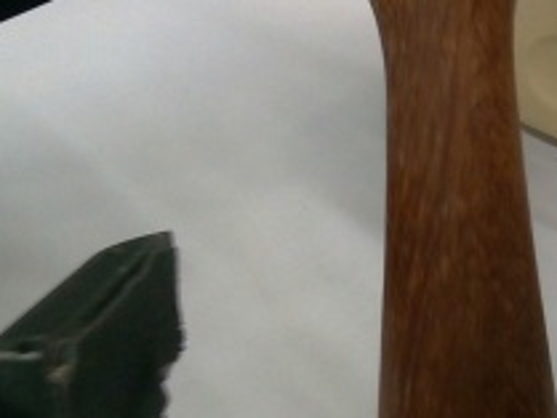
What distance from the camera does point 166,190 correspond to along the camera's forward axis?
301mm

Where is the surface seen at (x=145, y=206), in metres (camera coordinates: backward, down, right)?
(-0.295, -0.001, -0.064)

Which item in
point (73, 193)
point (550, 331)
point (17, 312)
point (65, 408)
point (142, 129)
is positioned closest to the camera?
point (65, 408)

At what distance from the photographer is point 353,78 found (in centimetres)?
33.7

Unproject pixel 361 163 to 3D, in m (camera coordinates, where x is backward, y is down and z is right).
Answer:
(-0.282, -0.022, 0.041)

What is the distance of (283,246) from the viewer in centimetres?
25.5

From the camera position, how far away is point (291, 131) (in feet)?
1.029

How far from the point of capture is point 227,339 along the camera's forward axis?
0.226 metres

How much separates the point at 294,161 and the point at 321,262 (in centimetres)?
7.0

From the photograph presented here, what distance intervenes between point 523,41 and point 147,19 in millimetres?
296

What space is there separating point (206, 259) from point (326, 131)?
0.097m

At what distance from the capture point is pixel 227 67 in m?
0.374

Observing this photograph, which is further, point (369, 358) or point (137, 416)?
point (369, 358)

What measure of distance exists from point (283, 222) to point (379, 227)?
44mm

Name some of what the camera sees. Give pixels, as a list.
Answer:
- handle (467,315)

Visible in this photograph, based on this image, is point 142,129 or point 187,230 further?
point 142,129

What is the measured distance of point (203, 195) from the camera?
291 mm

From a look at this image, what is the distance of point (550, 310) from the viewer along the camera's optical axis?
202mm
